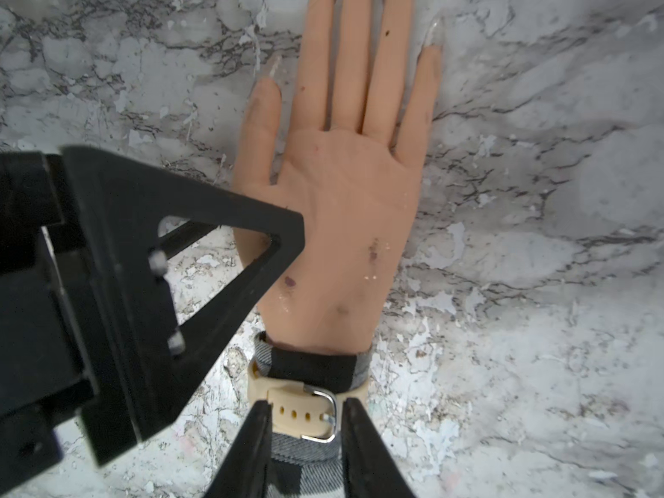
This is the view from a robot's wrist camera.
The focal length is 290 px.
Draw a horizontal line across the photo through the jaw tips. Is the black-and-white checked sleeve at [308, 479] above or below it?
below
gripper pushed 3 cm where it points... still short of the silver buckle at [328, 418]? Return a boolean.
false
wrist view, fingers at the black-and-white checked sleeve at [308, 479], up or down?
down
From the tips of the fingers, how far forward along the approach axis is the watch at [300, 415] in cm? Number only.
1.4
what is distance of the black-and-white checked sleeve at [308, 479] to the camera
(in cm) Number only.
11.8
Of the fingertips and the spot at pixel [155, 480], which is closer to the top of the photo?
the fingertips
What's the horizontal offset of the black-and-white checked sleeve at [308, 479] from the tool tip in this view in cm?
right 0.4
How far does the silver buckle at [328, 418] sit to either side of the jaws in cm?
right 1.1
